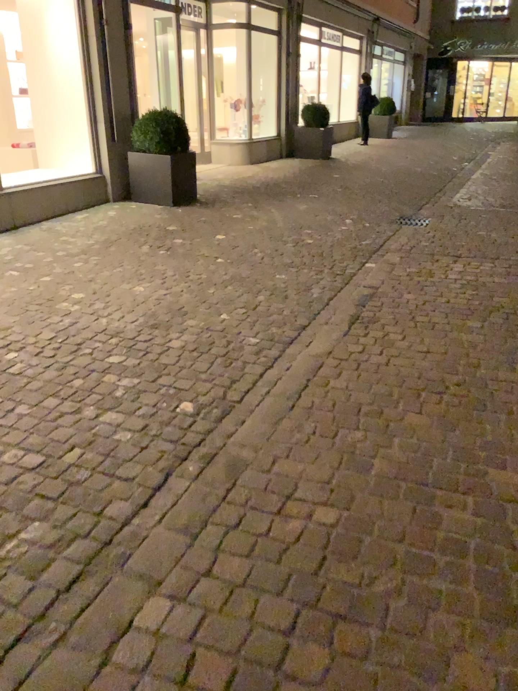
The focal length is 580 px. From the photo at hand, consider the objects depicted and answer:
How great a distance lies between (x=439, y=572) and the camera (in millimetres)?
1687

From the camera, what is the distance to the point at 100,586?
5.53 feet

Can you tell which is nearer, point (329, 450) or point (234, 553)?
point (234, 553)

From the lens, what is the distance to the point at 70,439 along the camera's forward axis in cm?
238

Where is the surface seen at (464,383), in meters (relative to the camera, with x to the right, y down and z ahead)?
(1.00, 0.22, 2.79)

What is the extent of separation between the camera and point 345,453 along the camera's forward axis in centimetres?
228

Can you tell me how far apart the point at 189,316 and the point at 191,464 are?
62.0 inches

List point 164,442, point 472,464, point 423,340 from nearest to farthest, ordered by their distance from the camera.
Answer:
1. point 472,464
2. point 164,442
3. point 423,340

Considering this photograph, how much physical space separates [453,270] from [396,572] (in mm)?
3331

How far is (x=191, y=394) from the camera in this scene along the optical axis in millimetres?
2754

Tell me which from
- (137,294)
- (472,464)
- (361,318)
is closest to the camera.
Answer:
(472,464)

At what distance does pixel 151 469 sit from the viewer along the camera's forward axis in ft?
7.24

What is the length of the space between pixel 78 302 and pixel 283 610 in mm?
2776

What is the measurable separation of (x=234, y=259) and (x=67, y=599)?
3.51m

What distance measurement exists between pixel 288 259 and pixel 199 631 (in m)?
3.69

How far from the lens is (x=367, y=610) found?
5.16ft

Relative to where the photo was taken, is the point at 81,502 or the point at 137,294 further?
the point at 137,294

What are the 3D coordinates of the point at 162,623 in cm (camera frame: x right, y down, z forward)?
(-26, 77, 155)

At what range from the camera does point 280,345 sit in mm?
3283

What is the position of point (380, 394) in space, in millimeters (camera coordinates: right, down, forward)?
(579, 265, 2723)

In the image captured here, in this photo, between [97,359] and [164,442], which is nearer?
[164,442]

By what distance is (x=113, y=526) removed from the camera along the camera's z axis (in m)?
1.92

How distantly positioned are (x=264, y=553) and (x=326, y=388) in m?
1.13
